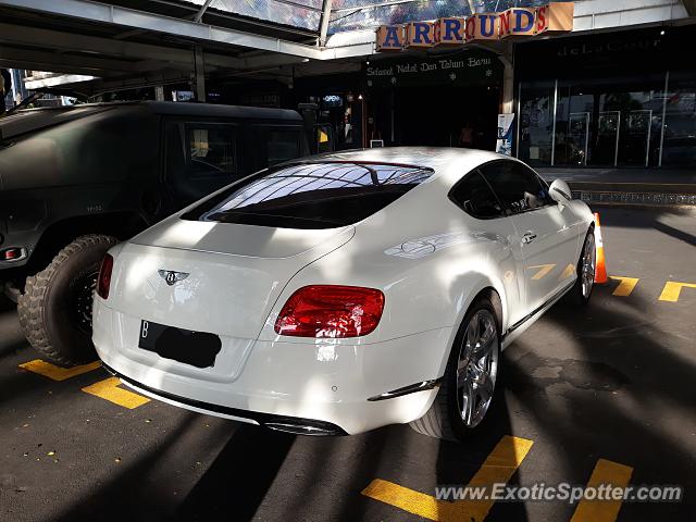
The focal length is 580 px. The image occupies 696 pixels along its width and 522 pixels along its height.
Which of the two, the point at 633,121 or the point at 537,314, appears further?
the point at 633,121

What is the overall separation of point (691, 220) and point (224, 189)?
32.7 feet

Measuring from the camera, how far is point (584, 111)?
1855 centimetres

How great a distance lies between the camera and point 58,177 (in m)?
3.96

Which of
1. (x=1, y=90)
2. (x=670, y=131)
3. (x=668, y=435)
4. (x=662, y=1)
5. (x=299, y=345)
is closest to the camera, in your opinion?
(x=299, y=345)

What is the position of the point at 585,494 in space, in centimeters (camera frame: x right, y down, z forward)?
(108, 106, 262)

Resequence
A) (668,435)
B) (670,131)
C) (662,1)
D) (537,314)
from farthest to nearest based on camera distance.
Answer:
(670,131), (662,1), (537,314), (668,435)

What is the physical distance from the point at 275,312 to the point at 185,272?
51 centimetres

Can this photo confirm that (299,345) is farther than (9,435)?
No

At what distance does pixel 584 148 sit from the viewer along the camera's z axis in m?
18.9

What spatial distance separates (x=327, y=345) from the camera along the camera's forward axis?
91.8 inches

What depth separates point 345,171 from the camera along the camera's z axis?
3551mm

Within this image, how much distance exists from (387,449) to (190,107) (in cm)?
340

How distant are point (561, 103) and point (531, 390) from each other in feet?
56.3

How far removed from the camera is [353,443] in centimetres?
311

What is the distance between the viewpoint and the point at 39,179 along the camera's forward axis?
385cm

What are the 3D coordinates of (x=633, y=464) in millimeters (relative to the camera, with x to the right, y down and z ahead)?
(1404, 1003, 2836)

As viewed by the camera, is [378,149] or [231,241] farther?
[378,149]

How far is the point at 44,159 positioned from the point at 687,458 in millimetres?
4286

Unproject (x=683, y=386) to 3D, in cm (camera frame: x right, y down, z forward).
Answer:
(215, 80, 369)

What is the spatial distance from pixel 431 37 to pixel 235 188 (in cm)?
1368

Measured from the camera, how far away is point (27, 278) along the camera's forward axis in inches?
155

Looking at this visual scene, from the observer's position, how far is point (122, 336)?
9.16ft
